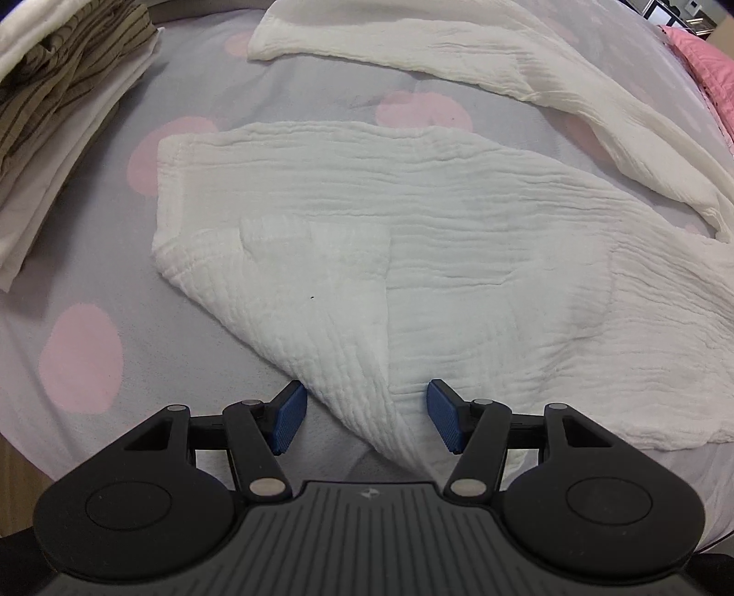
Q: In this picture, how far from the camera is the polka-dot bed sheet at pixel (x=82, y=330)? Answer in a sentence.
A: The range from the camera to the polka-dot bed sheet at pixel (x=82, y=330) is 15.7 cm.
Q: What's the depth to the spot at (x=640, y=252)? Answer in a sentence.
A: The spot at (x=640, y=252) appears at a camera distance of 21.0 cm.
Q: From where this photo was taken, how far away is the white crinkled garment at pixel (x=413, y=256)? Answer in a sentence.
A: Looking through the camera, the white crinkled garment at pixel (x=413, y=256) is about 18.9 cm away.
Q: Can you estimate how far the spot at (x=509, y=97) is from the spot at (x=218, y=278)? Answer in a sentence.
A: The distance separating the spot at (x=218, y=278) and the spot at (x=509, y=97) is roughly 28.2 cm.
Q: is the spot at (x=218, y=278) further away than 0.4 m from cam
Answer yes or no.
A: No.
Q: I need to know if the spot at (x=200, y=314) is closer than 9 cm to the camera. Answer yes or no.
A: No.
